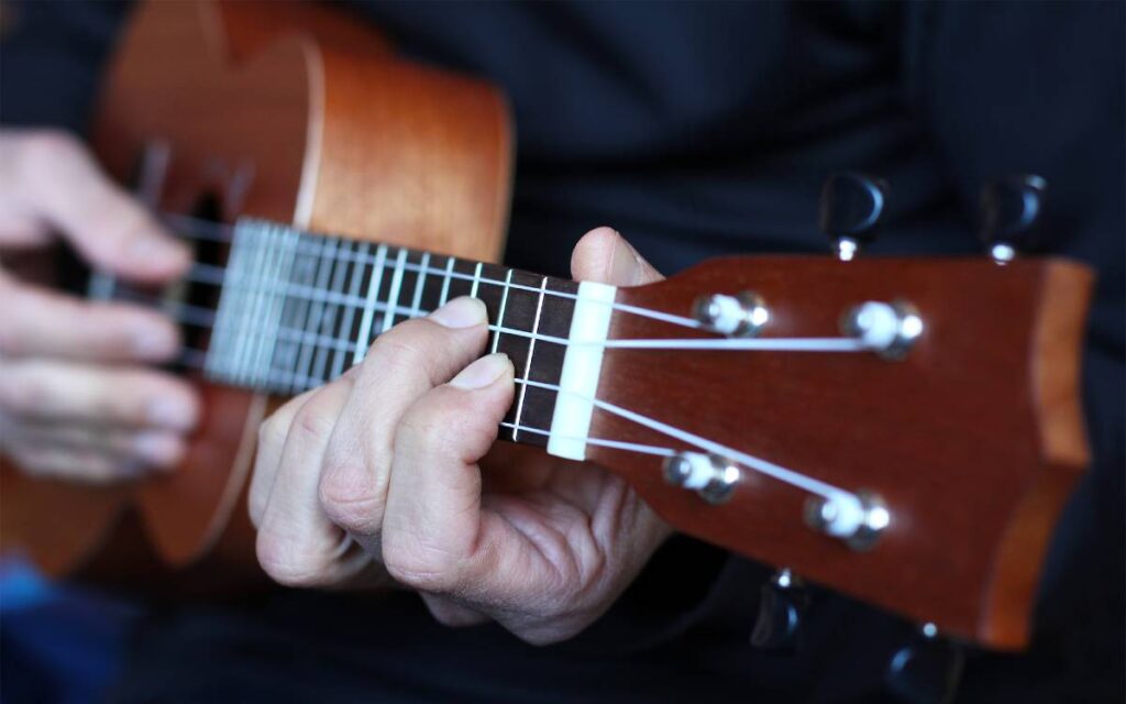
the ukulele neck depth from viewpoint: 0.623 m
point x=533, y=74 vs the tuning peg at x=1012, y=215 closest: The tuning peg at x=1012, y=215
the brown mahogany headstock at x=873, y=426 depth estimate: 0.470 m
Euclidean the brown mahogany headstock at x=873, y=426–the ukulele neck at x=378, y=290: 0.219 m
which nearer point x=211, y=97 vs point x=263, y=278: Point x=263, y=278
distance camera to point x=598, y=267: 0.540 m
